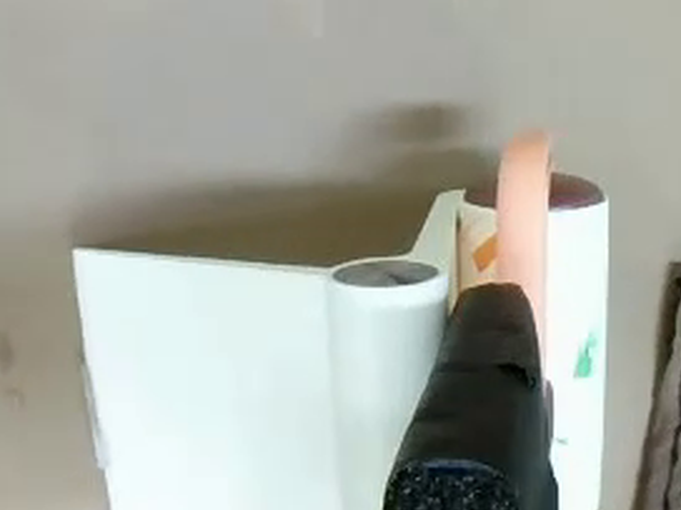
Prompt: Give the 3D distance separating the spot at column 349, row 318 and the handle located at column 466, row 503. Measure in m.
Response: Roughly 0.069 metres

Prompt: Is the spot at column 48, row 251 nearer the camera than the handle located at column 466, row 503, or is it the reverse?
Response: The handle located at column 466, row 503

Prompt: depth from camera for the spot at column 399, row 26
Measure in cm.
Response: Roughly 27.2 centimetres

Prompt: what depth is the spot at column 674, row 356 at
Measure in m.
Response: Roughly 0.343 metres

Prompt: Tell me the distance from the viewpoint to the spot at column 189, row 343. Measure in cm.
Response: Roughly 22.8 centimetres

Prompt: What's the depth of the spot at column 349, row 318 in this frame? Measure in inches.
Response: Roughly 7.3 inches

